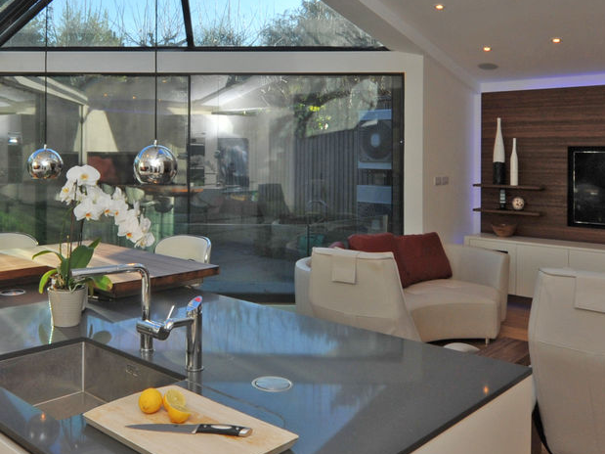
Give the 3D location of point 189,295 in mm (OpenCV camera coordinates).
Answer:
(-511, 291, 3037)

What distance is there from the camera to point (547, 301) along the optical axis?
2.78m

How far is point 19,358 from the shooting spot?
6.77 ft

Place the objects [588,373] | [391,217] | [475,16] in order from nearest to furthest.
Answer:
[588,373] < [475,16] < [391,217]

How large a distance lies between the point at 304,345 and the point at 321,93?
4.83 meters

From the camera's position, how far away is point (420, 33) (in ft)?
20.9

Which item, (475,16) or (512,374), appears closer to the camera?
(512,374)

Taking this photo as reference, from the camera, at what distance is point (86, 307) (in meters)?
2.61

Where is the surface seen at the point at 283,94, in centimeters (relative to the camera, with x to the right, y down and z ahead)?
(-21, -132, 673)

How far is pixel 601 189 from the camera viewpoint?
6934mm

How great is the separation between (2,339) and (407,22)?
4924 millimetres

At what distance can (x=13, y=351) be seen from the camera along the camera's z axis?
2048 millimetres

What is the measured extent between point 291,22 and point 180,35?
1079 mm

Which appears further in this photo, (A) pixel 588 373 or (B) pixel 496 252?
(B) pixel 496 252

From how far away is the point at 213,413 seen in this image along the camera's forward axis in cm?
157

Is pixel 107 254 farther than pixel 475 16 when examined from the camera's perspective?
No

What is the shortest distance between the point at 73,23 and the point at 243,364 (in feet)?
16.7

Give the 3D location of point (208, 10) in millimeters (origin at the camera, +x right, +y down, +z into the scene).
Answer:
(-891, -2026, 6190)

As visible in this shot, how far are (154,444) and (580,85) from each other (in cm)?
654

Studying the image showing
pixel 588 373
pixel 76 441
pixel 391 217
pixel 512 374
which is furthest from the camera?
pixel 391 217

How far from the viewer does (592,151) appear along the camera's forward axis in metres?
6.93

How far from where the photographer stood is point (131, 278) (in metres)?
2.90

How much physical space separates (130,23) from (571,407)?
5012 mm
